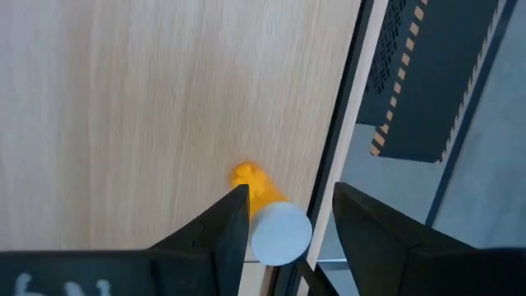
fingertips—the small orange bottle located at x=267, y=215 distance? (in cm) ~1.4 centimeters.
